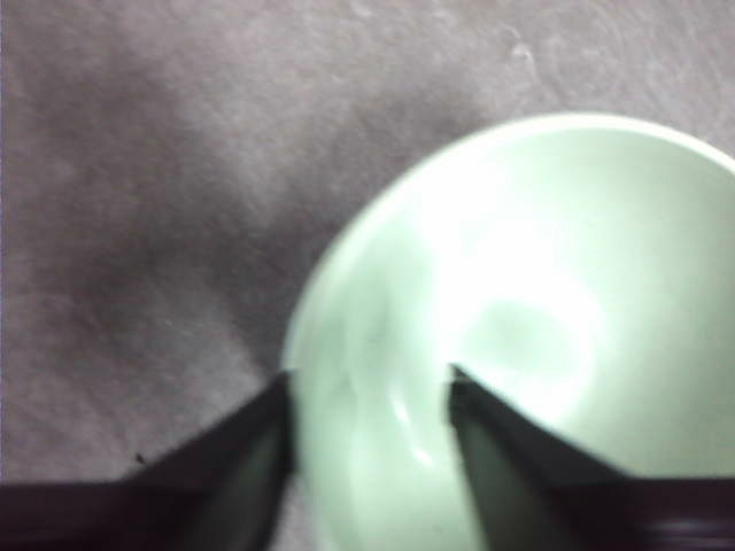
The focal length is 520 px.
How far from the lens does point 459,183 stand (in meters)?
0.168

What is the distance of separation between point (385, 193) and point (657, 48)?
0.554ft

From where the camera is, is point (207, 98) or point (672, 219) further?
point (207, 98)

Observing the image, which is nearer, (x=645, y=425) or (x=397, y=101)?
(x=645, y=425)

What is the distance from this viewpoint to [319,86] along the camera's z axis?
0.742 feet

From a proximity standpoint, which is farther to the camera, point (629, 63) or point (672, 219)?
point (629, 63)

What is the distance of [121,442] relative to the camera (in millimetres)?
189

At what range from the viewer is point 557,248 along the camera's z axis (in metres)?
0.190

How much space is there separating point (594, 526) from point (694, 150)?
0.145 meters

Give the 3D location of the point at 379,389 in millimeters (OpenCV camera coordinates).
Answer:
(1, 37, 170)

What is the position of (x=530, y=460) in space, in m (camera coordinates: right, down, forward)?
(0.025, 0.030, 0.085)

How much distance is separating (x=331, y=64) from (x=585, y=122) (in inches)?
4.62

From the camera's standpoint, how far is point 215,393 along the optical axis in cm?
19.8

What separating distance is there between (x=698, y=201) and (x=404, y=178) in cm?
11.1

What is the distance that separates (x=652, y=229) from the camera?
0.173 metres

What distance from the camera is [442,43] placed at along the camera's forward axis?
0.798 feet

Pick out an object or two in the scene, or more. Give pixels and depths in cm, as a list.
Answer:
- bowl (540, 334): 20.6 cm

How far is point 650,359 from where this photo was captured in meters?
0.188
